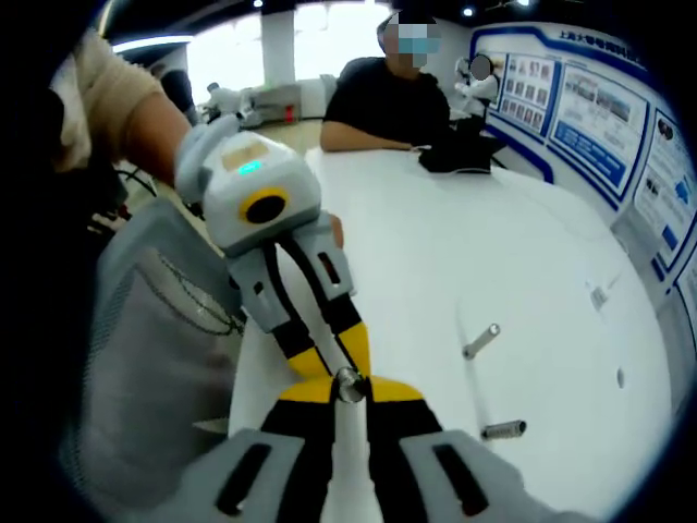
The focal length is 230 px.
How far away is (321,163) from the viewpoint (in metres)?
0.506

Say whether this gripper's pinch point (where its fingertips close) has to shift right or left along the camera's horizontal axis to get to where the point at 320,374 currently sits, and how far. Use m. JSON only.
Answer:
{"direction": "left", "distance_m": 0.025}

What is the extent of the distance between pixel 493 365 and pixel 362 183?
392mm

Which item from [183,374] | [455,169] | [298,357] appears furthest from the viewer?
[455,169]

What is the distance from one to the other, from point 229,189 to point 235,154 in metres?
0.023

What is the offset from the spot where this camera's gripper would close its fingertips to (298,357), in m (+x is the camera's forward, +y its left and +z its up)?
(0.017, 0.040, 0.003)

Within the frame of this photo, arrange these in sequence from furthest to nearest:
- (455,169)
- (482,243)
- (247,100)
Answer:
(247,100) > (455,169) > (482,243)

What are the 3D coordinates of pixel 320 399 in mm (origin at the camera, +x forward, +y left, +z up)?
(79, 12, -51)

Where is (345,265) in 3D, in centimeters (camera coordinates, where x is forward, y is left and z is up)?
(16.1, 0.4, 0.3)

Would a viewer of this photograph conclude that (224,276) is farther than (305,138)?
No

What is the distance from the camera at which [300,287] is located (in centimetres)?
27.0

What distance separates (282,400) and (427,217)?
0.362 metres

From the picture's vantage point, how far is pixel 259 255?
151 millimetres

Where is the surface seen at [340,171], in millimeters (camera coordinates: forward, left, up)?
(477, 26, 218)

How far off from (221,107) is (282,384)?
391.6cm

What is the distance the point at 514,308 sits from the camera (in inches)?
9.84

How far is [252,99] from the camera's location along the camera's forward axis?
314.4 centimetres

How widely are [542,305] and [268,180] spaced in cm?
37.3

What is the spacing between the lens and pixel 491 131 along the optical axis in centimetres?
267.6

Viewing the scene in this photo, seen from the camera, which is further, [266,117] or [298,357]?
[266,117]

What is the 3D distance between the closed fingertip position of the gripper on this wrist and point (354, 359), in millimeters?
22

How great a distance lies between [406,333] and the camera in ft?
0.763

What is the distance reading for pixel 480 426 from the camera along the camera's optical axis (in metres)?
0.160

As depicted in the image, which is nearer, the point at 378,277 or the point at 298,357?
the point at 298,357

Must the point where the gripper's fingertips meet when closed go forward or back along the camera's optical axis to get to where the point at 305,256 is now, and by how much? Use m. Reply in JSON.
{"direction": "forward", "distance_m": 0.033}

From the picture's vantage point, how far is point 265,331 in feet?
0.466
